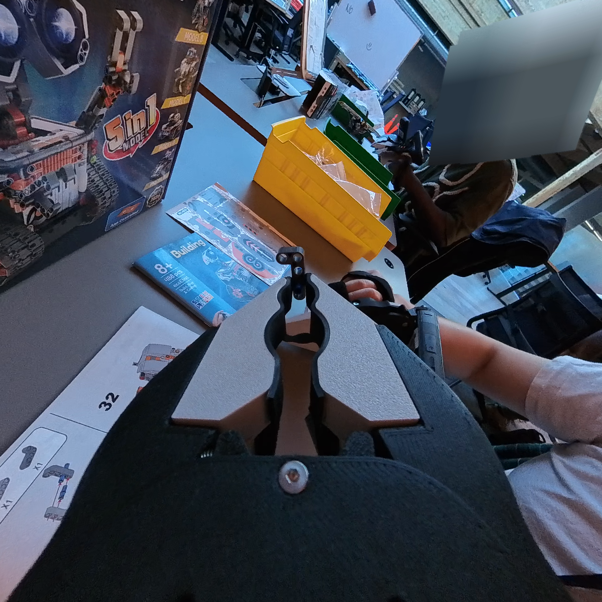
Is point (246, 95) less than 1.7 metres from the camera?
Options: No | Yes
Yes
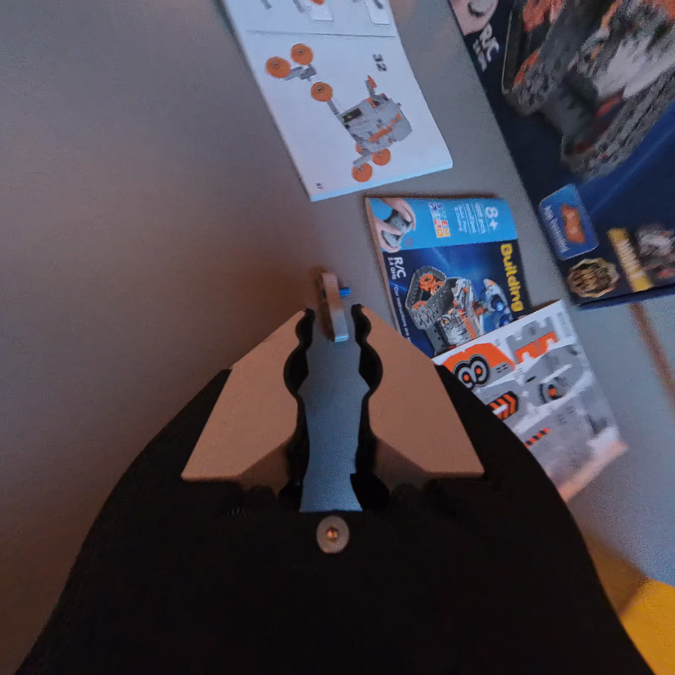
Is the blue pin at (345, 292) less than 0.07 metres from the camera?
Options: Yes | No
No
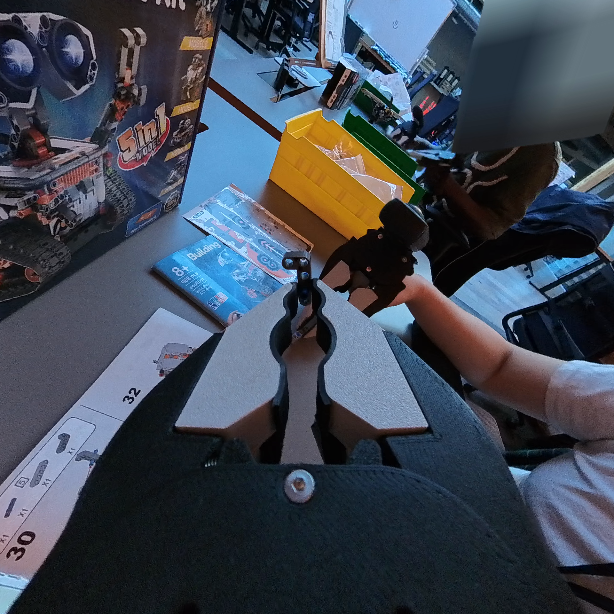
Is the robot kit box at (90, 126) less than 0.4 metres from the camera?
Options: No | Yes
Yes
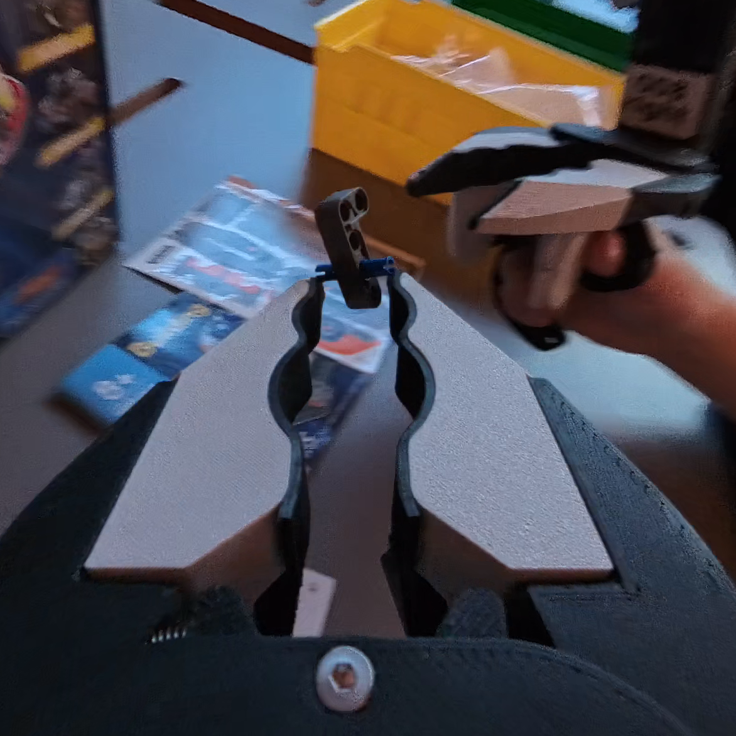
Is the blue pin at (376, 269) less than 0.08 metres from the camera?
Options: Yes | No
No
